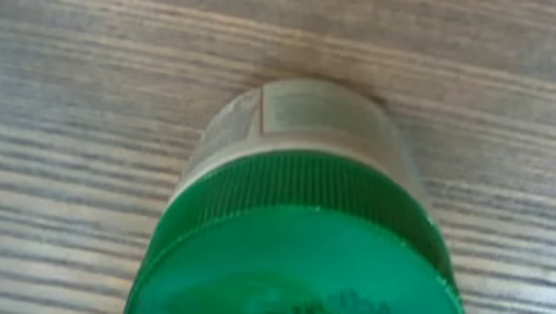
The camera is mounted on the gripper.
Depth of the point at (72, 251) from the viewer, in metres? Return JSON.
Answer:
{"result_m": 0.208}
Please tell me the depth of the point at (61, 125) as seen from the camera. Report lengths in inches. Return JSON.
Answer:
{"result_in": 7.5}
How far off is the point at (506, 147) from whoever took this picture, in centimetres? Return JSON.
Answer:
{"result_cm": 18.4}
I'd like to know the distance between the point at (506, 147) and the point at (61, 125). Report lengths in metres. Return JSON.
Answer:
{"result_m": 0.137}
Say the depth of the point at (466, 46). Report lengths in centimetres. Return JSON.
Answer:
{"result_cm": 17.3}
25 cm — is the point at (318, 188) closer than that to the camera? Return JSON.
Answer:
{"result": true}
